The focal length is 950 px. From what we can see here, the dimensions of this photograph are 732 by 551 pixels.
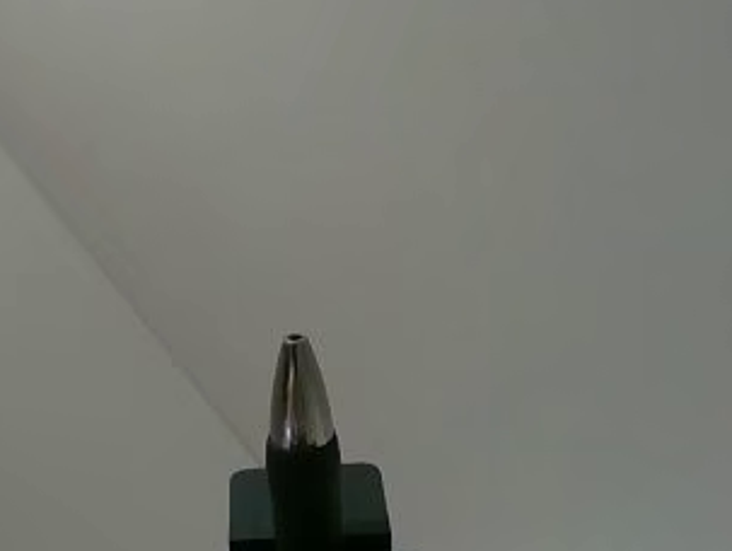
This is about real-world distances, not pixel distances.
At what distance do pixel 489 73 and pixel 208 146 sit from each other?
0.815ft

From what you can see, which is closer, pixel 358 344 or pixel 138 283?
pixel 358 344

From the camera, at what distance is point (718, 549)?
460mm

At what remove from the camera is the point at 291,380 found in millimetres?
149

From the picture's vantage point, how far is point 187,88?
523 mm

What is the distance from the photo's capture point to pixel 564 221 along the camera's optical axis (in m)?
0.379

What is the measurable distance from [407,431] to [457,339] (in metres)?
0.145

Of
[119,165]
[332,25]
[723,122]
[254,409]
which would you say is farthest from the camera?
[254,409]

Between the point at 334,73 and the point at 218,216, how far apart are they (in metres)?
0.224

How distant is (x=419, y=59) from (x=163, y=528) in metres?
0.632

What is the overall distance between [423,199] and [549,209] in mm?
71

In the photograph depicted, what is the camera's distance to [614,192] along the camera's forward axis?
1.149ft

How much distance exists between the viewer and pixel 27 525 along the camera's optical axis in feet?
2.680

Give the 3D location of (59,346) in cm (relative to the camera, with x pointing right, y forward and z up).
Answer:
(-28.6, 86.9, -6.6)

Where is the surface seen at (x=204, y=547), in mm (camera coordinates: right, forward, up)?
(-152, 892, -252)

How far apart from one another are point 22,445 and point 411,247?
514mm

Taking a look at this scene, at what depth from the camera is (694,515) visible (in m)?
0.454

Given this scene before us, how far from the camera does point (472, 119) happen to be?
375 millimetres

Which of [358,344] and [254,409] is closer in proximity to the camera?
[358,344]

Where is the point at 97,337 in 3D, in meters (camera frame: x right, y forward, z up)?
(-0.255, 0.891, -0.058)

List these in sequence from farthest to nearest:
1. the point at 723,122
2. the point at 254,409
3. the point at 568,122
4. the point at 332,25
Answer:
the point at 254,409 > the point at 332,25 > the point at 568,122 > the point at 723,122

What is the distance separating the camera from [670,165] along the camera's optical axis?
0.325 meters

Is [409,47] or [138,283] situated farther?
[138,283]
